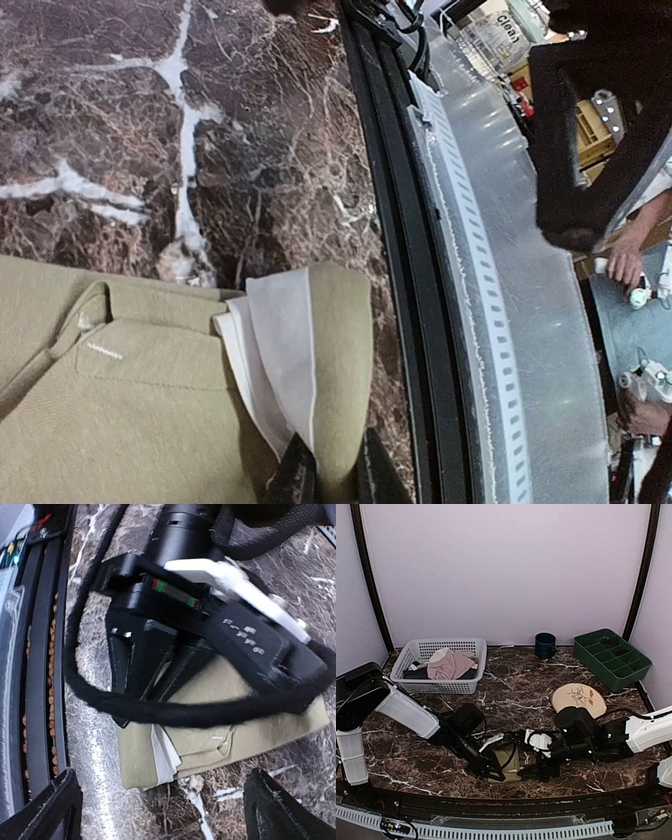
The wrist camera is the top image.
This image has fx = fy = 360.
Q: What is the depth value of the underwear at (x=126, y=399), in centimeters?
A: around 6.9 centimeters
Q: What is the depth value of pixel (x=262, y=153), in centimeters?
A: around 14.0 centimeters
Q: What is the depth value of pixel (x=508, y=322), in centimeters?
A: around 23.2 centimeters
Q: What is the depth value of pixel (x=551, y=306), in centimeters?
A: around 33.3 centimeters
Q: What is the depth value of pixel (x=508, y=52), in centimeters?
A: around 55.4 centimeters
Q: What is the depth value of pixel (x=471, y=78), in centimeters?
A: around 52.1 centimeters
